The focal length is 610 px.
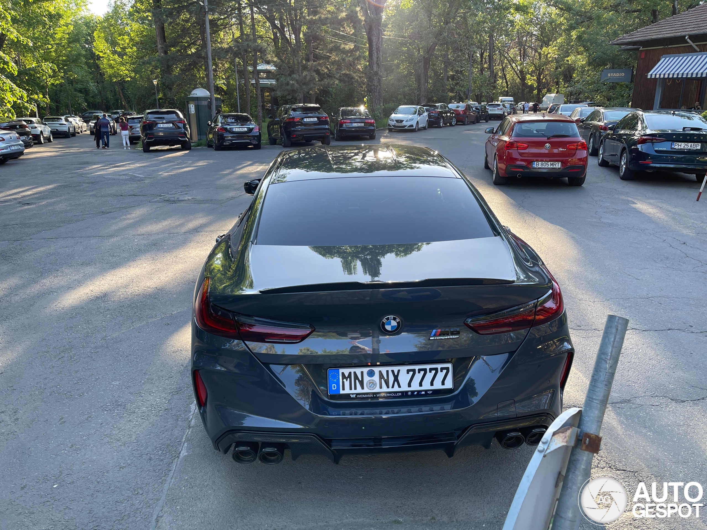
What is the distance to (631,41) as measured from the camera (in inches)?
1198

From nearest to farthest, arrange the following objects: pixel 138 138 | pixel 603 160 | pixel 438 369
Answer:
1. pixel 438 369
2. pixel 603 160
3. pixel 138 138

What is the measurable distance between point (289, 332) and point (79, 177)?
1615cm

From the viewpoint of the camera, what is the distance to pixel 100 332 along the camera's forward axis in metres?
5.21

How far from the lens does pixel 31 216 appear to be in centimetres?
1087

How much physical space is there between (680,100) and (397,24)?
119ft

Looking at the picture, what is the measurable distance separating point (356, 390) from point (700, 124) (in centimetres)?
1390

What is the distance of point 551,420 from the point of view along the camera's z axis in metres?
2.85

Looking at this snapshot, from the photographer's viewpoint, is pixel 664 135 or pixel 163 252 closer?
pixel 163 252

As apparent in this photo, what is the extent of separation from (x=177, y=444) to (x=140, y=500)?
0.51m

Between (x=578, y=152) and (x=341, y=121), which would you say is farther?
(x=341, y=121)

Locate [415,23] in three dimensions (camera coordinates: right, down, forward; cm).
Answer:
(484, -1889, 4803)

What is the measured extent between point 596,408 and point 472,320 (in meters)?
0.73

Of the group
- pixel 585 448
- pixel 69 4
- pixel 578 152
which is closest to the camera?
pixel 585 448

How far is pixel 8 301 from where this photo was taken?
6.11 m

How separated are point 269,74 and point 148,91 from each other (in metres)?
17.6

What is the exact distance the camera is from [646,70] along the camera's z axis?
3177cm

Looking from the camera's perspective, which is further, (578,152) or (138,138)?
(138,138)

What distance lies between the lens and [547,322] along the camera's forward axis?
2.83 meters

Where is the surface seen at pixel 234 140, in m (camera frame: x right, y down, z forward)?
(-4.83, -5.02, 24.86)

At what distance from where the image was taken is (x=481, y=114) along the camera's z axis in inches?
2131

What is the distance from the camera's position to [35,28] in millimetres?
40000

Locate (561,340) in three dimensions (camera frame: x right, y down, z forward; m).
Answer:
(0.97, 0.35, 2.87)
